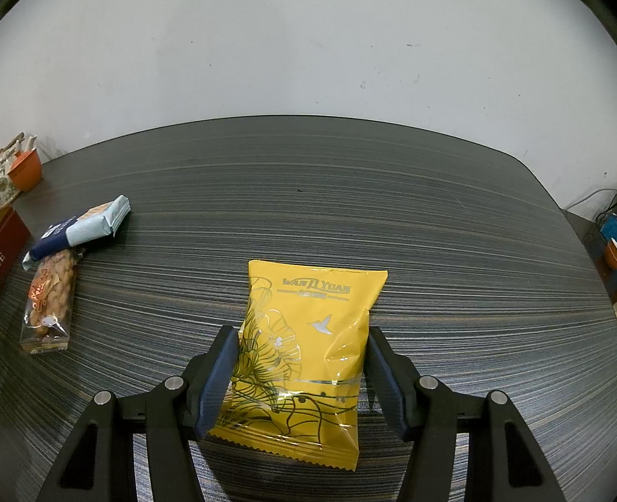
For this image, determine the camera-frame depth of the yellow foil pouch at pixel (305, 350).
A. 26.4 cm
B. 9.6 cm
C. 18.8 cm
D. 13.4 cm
B
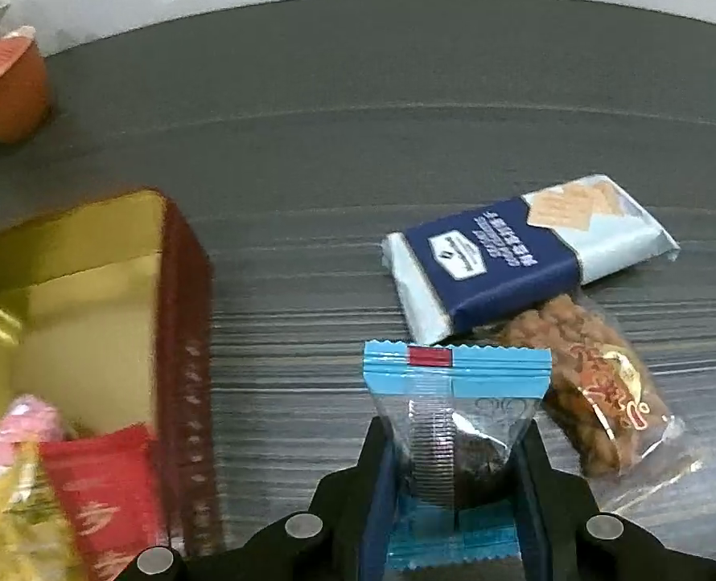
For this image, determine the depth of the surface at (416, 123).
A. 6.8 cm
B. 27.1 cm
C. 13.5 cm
B
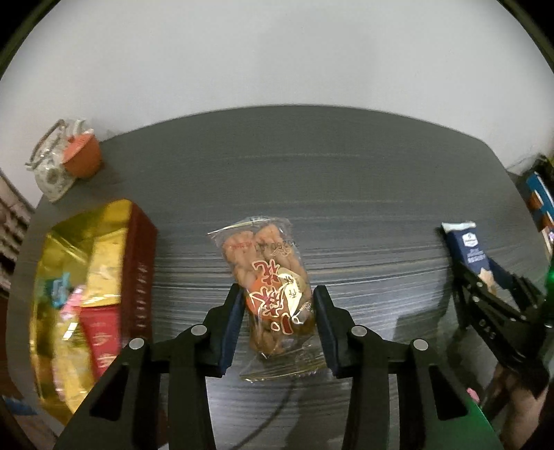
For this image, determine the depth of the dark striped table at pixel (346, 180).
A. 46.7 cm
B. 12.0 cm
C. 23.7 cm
C
